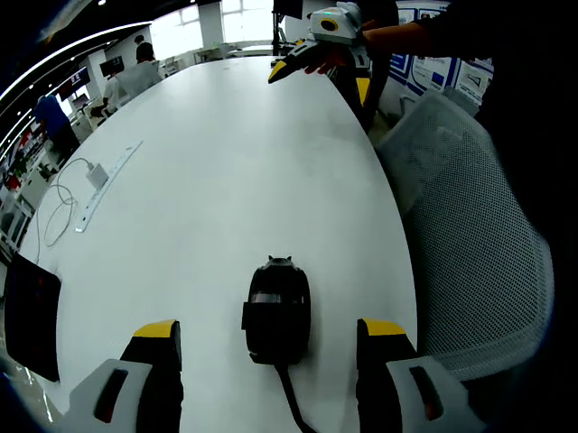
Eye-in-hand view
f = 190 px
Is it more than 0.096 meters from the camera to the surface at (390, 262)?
yep
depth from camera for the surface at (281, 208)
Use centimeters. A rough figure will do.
26 centimeters
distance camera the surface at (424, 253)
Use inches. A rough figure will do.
9 inches
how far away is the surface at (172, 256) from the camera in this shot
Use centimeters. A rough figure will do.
22 centimeters
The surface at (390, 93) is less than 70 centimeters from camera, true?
nope
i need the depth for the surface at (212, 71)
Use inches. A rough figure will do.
32 inches
